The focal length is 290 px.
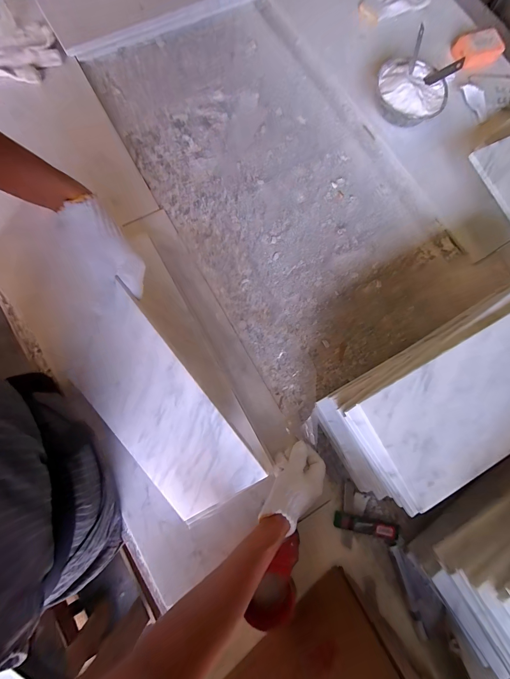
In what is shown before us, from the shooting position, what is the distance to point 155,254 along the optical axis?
500 millimetres

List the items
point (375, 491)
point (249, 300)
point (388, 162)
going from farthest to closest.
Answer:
point (388, 162) > point (249, 300) > point (375, 491)

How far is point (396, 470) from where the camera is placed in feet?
1.24

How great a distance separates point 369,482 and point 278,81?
83.7cm

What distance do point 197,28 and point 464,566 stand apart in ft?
3.68

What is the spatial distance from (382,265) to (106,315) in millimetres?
512

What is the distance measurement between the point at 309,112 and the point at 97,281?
0.60 m

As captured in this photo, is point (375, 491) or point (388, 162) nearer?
point (375, 491)

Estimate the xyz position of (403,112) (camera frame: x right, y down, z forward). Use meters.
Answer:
(0.300, -0.460, 0.591)

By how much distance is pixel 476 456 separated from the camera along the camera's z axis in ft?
1.25

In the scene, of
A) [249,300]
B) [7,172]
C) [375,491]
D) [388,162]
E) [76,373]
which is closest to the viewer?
[7,172]

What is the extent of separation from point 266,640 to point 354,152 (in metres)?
0.90

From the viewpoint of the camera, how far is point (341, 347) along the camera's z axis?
551 millimetres

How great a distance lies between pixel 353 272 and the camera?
1.903ft

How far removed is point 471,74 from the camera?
67.7 cm

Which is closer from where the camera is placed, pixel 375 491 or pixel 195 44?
pixel 375 491

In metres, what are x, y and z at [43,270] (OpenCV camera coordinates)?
(-0.280, -0.091, 0.385)

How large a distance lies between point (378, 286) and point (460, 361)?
0.23m

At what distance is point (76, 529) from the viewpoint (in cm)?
35.6

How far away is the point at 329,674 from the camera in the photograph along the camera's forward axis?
325 millimetres

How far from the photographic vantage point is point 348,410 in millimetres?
392

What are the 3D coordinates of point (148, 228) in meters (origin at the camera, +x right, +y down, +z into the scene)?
(-0.203, -0.212, 0.553)

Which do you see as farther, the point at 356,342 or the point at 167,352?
the point at 356,342
